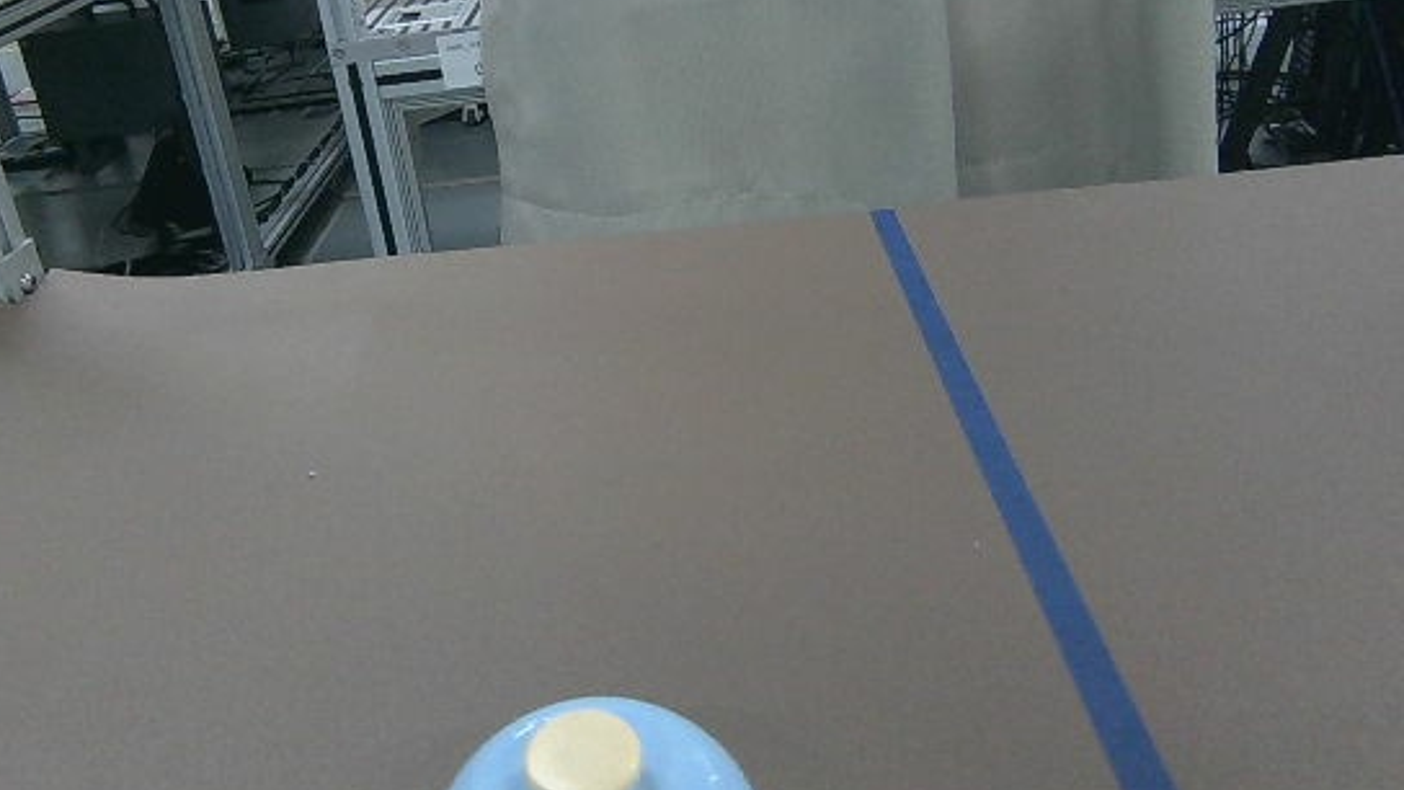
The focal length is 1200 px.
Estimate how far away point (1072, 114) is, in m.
1.08
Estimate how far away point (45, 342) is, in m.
0.50
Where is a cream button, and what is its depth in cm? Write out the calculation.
Pixel: (581, 755)
Edges: (527, 764), (641, 764)
Size in pixels = 641 - 527 = 114 px
Real size ≈ 1.9 cm
Distance from the camera = focal length · real size / size in pixels = 1200 · 1.9 / 114 = 20.0 cm
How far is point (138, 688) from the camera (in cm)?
30.6
